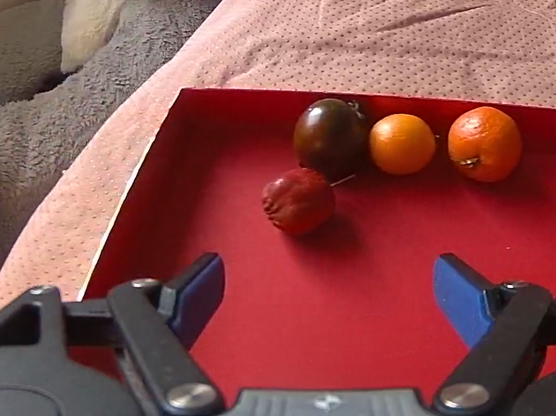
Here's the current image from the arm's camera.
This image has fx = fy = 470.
To slide the tray at (x=541, y=265) away from the centre of the photo, which side of it should I push, left or right?
Options: right | left

left

To decrease the gap between the grey plush toy and the dark plum-coloured tomato at (x=331, y=138) by moving only the grey plush toy, do I sweep it left or right in the image?
Options: left | right

right

If the wrinkled small red fruit at (x=297, y=202) slid steadily rightward across the picture while the dimpled mandarin at (x=484, y=145) stayed put, would their side-to-side gap shrink at first?
Options: no | yes

yes

If every pixel's x is replaced by image width minus x, does the dark plum-coloured tomato at (x=331, y=138) then sit to the right or left of the dimpled mandarin at (x=484, y=145)?
Options: left | right

right

